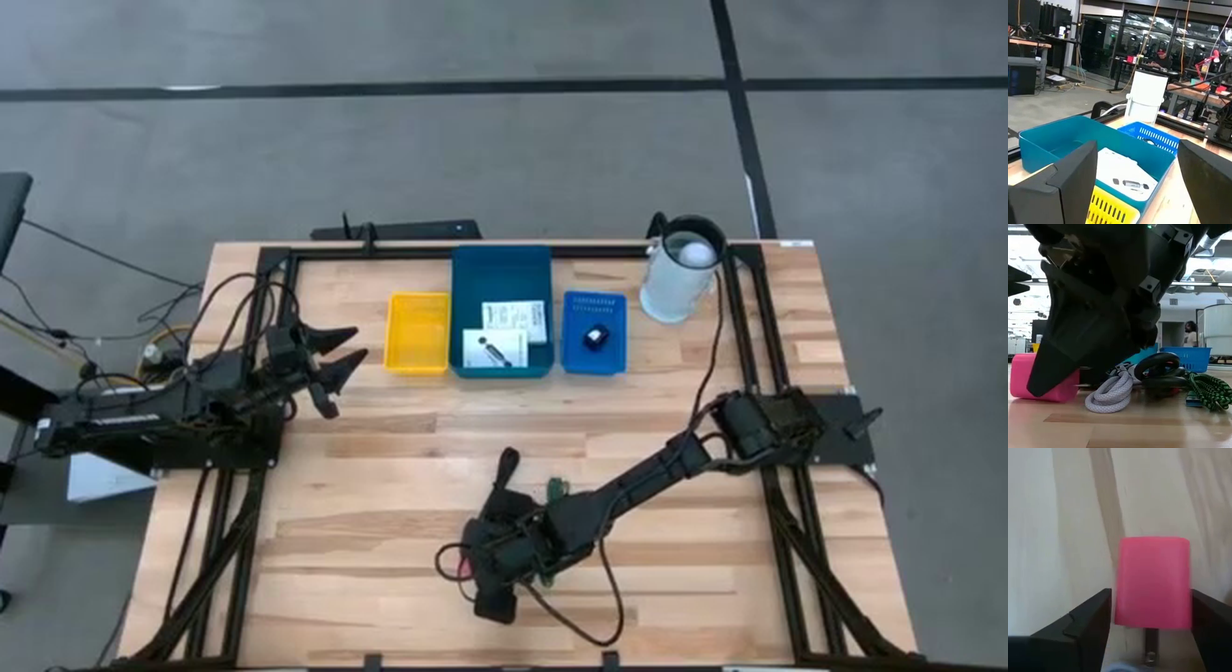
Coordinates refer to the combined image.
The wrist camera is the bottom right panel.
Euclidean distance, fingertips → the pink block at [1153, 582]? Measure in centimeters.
2.0 cm.
